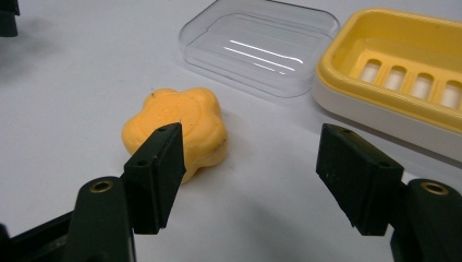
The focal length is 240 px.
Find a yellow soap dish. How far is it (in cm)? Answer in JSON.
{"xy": [389, 79], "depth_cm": 17.6}
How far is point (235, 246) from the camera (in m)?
0.126
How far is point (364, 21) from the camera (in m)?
0.180
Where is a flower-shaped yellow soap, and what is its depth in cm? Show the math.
Position in the image: (190, 107)
Endpoints: (143, 106), (226, 153)
Apparent span = sqrt((226 - 143)**2 + (153 - 106)**2) = 95 px
Physical span ~ 5.9 cm
Distance from the camera = focal length * physical span / apparent span = 240 * 5.9 / 95 = 14.9 cm
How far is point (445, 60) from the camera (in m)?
0.169
